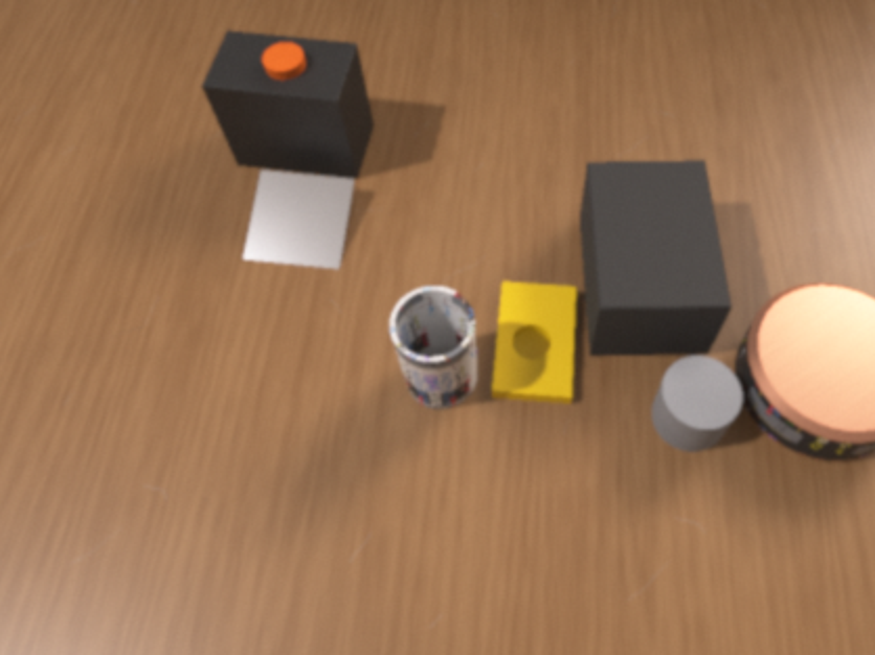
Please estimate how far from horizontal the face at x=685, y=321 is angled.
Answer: approximately 90°
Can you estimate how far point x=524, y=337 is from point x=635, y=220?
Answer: approximately 3.4 inches
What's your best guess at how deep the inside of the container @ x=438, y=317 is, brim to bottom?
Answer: approximately 2.3 inches
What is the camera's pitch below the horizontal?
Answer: approximately 62°
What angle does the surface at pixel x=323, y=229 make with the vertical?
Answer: approximately 73°
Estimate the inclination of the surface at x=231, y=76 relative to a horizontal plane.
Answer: approximately 1°
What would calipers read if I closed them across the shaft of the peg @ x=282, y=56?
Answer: approximately 0.9 inches
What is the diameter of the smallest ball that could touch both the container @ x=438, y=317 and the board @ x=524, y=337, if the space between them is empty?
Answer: approximately 0.4 inches
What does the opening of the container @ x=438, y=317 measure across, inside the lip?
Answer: approximately 1.4 inches
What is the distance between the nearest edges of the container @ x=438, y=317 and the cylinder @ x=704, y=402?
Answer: approximately 3.6 inches
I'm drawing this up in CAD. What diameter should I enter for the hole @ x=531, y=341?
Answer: approximately 0.8 inches
